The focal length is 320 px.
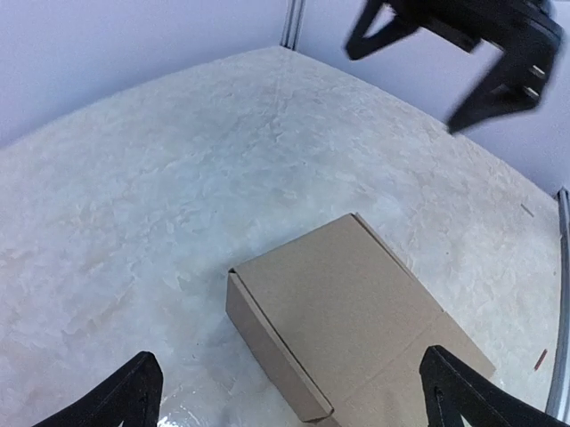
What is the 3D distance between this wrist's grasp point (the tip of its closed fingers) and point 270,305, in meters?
0.085

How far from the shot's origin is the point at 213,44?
55.9cm

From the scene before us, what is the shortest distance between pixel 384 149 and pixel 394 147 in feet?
0.066

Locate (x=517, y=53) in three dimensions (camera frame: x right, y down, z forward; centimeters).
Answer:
(11.1, -7.7, 10.8)

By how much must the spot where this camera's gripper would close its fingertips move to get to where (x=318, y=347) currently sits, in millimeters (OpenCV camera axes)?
(17, 24, 71)

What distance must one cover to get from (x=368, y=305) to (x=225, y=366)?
11.0 cm

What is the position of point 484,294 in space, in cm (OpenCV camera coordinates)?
(21.1, 8.5, 28.2)

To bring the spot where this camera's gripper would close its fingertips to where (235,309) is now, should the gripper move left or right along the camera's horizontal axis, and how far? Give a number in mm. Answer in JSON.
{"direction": "left", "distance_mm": 36}

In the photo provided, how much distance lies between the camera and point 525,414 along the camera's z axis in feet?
0.153

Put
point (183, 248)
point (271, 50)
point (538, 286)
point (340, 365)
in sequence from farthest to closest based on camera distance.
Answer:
point (271, 50) > point (538, 286) > point (183, 248) > point (340, 365)

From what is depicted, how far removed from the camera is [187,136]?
0.379 meters

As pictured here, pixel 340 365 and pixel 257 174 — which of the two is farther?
pixel 257 174

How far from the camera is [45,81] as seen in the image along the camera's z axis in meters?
0.334

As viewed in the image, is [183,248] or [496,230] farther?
[496,230]

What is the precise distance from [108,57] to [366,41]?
419mm

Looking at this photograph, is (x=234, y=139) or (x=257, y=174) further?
(x=234, y=139)

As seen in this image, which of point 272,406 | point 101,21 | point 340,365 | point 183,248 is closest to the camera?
point 340,365

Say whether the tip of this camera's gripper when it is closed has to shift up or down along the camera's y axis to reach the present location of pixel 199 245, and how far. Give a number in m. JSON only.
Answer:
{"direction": "up", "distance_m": 0.023}

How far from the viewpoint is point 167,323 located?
219mm

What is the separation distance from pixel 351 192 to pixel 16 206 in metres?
0.385

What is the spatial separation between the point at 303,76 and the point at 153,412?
58.9 cm

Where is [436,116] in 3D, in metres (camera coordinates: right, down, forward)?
(0.327, -0.212, 0.606)

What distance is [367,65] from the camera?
64.9 centimetres

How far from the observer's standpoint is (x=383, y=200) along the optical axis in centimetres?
35.4

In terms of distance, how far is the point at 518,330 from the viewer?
10.00 inches

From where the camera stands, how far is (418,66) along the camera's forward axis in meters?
0.575

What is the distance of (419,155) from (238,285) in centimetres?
36.7
